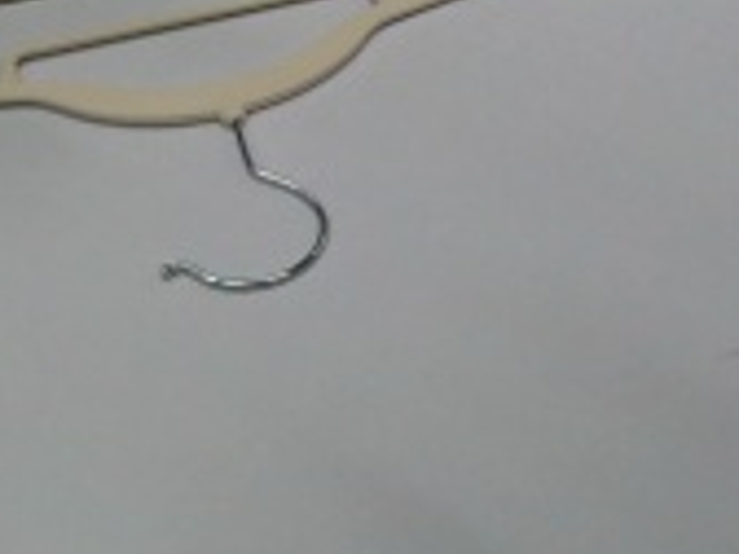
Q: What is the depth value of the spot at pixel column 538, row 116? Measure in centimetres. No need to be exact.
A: roughly 32 cm
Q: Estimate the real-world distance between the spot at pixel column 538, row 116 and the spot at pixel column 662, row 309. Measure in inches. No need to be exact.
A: roughly 3 in
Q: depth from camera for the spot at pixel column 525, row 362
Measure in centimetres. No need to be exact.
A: roughly 25 cm
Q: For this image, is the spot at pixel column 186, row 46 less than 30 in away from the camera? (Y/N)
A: Y
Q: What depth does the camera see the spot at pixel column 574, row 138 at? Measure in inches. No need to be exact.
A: roughly 12 in
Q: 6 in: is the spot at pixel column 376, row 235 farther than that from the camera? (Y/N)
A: Y
